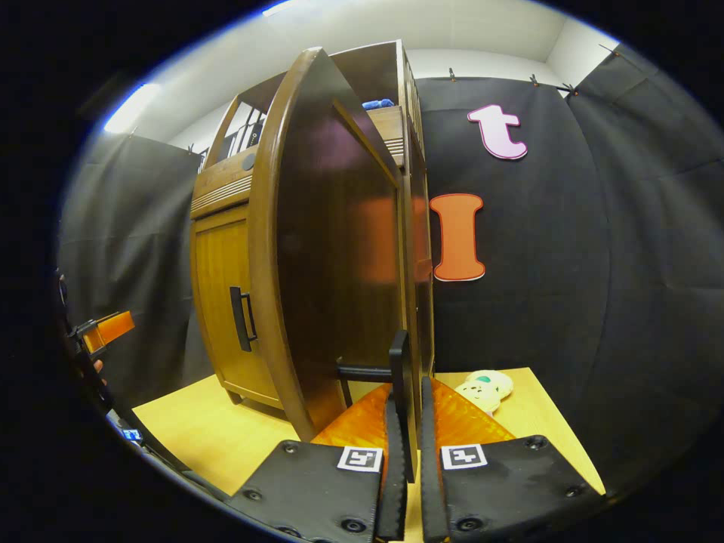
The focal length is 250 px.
Query: I'd like the distance from the camera to the pale round toy at x=482, y=388. In millimeters, please. Just the number.
Result: 515
Query: Checking: how far is the surface at x=448, y=278 from my camera right now? In millimeters, please. Just the number.
Result: 792
Query: Could you estimate how much farther the surface at x=298, y=152 is from the camera than the surface at x=457, y=451? In millimeters, please. Just the number.
Result: 61
Query: Is the surface at x=234, y=405 nearer the camera than the surface at x=435, y=444 is?
Result: no
Query: How far off is the surface at x=246, y=196 from whoever took this picture? In millimeters, please. Just the number.
Result: 466
Query: Quick check: how far is the surface at x=435, y=444 from the pale round toy at x=482, y=388? In millimeters, please. Just the number.
Result: 603
